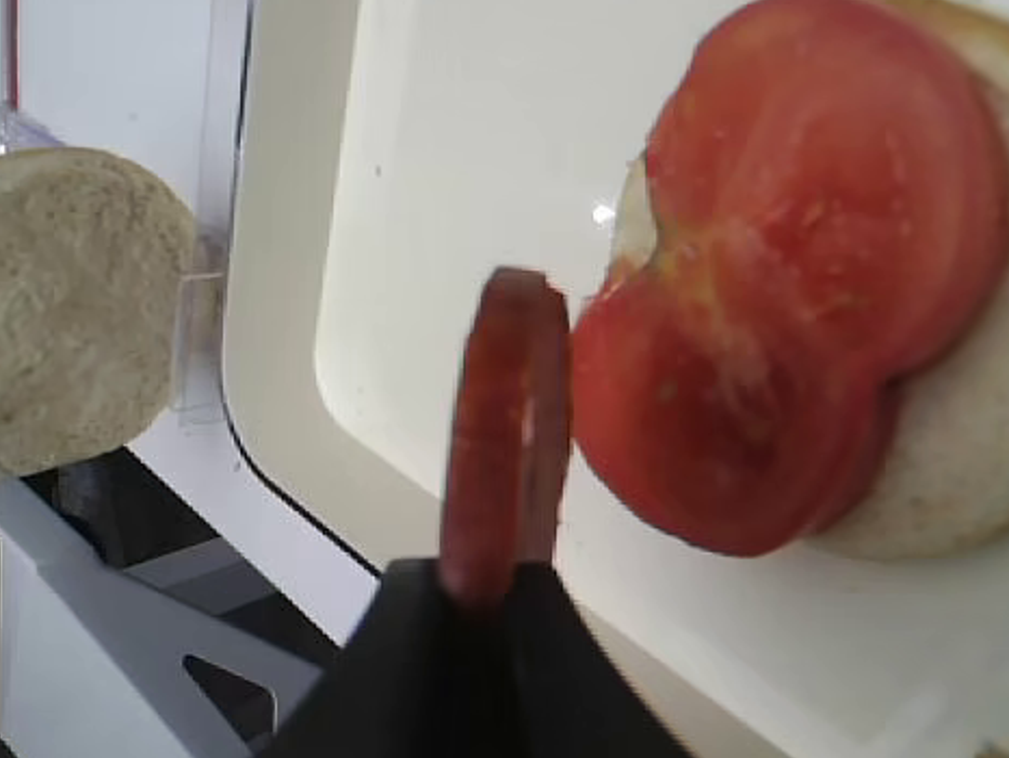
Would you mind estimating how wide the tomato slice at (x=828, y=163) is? 2.0 in
